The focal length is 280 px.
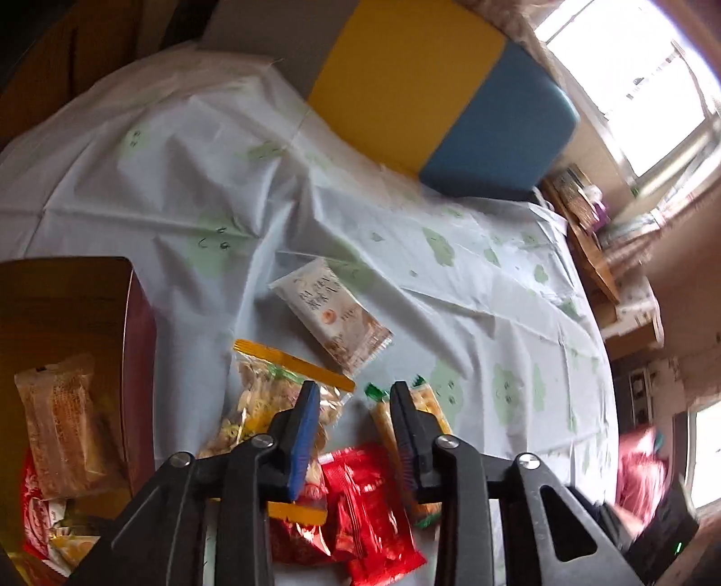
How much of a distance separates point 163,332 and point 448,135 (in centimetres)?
79.0

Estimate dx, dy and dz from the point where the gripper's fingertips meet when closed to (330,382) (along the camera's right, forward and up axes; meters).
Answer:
(-0.015, 0.037, -0.007)

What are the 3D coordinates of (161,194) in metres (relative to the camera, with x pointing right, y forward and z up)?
(-0.168, 0.181, 0.105)

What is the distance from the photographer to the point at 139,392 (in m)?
0.109

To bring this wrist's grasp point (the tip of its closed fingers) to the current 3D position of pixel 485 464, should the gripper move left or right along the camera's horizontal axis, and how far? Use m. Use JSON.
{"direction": "right", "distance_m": 0.039}

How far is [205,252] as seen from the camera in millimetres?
179

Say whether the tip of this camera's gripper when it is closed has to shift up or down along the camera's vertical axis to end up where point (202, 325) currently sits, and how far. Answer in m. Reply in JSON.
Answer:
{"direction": "up", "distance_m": 0.028}

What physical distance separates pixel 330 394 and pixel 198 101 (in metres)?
0.344

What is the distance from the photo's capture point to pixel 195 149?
20.9 cm

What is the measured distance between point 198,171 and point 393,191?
489mm

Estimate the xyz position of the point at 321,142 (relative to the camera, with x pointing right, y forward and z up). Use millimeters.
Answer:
(-69, 491, 358)

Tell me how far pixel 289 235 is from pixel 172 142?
0.177 metres

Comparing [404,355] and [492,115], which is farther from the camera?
[492,115]

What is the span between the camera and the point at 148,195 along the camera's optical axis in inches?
6.88

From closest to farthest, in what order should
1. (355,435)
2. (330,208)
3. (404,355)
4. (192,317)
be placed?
(192,317) → (355,435) → (404,355) → (330,208)

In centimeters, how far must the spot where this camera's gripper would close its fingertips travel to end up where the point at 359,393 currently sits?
6.9

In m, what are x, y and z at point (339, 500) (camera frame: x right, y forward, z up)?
(-0.009, 0.142, -0.113)

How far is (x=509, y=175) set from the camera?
68.9cm

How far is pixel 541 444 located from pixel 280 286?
1.191ft

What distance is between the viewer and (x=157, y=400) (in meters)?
0.128

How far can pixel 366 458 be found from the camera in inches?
6.74

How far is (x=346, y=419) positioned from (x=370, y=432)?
21 millimetres

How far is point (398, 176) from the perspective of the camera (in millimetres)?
661

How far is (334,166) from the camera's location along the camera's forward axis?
458mm

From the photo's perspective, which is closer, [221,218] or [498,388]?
[221,218]

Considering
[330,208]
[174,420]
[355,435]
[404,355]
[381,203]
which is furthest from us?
[381,203]
